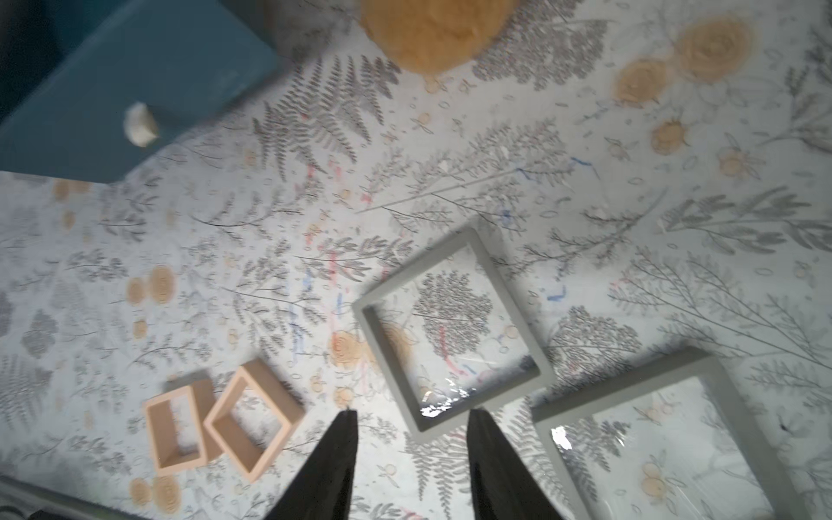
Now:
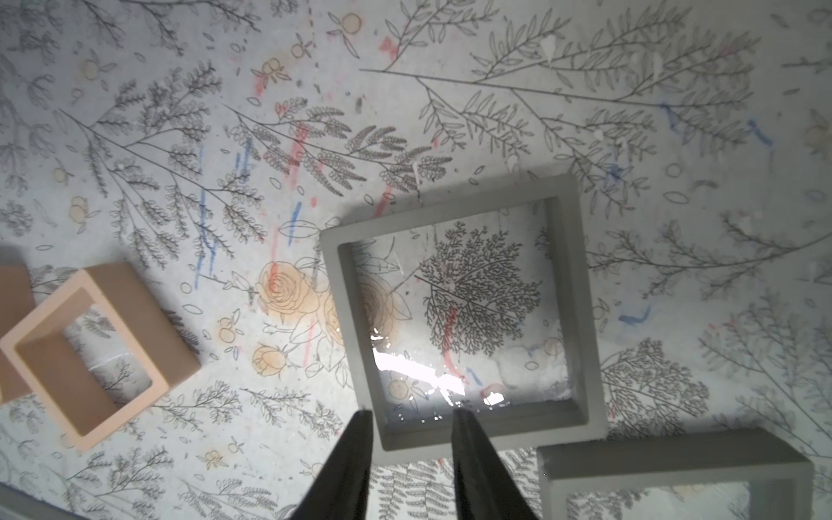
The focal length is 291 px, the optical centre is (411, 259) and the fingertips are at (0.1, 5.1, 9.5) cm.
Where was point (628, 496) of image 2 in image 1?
[615, 432]
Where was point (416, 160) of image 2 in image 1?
[394, 248]
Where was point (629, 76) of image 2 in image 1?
[492, 163]
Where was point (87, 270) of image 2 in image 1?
[242, 365]
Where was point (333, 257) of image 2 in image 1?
[361, 317]
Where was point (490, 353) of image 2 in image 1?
[474, 349]
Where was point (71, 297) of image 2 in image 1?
[236, 383]
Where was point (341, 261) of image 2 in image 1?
[366, 318]
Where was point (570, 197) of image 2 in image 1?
[476, 238]
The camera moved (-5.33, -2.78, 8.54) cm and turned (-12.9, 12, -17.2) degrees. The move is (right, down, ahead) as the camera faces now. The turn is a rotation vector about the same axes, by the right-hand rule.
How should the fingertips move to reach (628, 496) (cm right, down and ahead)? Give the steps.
Same point in image 1: (615, 432)
Lens distortion: small
Corrected for the turn = (615, 432) rotated by (12.9, -12, 17.2) degrees = (482, 375)
Disparity in x = 482 - 628 = -146 px
Pixels from centre = 482 - 411 = 71 px
Depth = (focal length * move right - pixels from centre * move ahead) / disparity = (291 * (-5.33) - 71 * 8.54) / (-146) = (-1551.03 - 606.34) / (-146) = -2157.37 / (-146) = 14.8 cm
Right of the camera: about 11.0 cm
Down from the camera: about 11.3 cm
Offset = (right, down, depth) - fingertips = (11.0, 11.3, 14.8) - (0.1, 5.1, 9.5) = (10.9, 6.2, 5.3) cm
Between the fingers? no
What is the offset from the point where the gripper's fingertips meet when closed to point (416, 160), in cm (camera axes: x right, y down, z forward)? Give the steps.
Same point in image 1: (394, 248)
Lens distortion: small
Corrected for the turn = (394, 248) rotated by (12.9, -12, 17.2) degrees = (345, 165)
Disparity in x = 345 - 416 = -71 px
Pixels from centre = 345 - 411 = -66 px
Depth = (focal length * move right - pixels from centre * move ahead) / disparity = (291 * (-5.33) - (-66) * 8.54) / (-71) = (-1551.03 - (-563.64)) / (-71) = -987.39 / (-71) = 13.9 cm
Right of the camera: about 0.2 cm
Down from the camera: about -4.4 cm
Offset = (right, down, depth) - fingertips = (0.2, -4.4, 13.9) - (0.1, 5.1, 9.5) = (0.1, -9.5, 4.4) cm
Between the fingers? no
